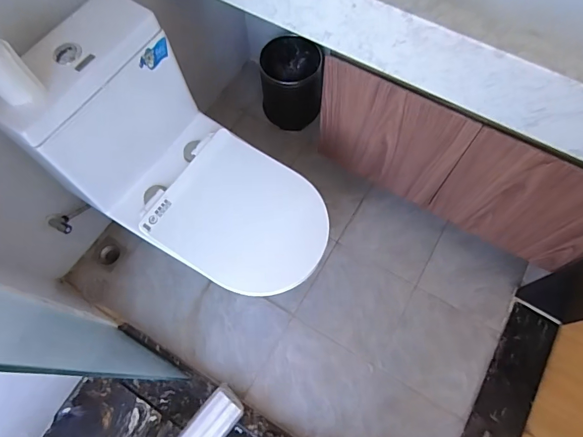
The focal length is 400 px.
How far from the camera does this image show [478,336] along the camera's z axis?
120.0cm

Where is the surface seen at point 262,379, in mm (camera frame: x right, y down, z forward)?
(-85, 481, 1195)

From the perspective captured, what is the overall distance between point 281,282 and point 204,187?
1.023 feet

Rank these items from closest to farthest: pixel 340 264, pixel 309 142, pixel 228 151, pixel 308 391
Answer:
pixel 228 151 < pixel 308 391 < pixel 340 264 < pixel 309 142

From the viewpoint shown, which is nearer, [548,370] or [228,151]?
[228,151]

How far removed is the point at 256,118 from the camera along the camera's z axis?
1507 mm

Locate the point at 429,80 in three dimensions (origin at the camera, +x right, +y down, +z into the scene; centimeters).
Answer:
(27.9, -28.1, 80.9)

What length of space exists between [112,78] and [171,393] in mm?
868

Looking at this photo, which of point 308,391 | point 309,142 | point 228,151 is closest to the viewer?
point 228,151

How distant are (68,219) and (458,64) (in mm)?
1095

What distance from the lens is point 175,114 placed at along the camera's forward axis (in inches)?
39.61

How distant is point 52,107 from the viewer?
2.547 feet

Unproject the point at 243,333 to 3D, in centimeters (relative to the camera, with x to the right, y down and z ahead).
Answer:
(-15.1, 36.0, 124.9)

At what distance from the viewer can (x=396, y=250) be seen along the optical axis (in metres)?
1.308

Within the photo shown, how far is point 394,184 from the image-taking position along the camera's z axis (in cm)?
117.3

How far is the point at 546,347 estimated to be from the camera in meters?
1.165

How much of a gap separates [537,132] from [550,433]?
3.108 feet

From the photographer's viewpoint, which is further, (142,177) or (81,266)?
(81,266)

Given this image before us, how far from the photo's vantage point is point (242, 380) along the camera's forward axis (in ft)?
3.930

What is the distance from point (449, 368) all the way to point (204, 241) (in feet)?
2.620

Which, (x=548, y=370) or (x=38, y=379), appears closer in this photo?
(x=38, y=379)

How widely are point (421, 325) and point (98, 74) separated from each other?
3.573 ft

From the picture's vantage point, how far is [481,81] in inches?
29.44
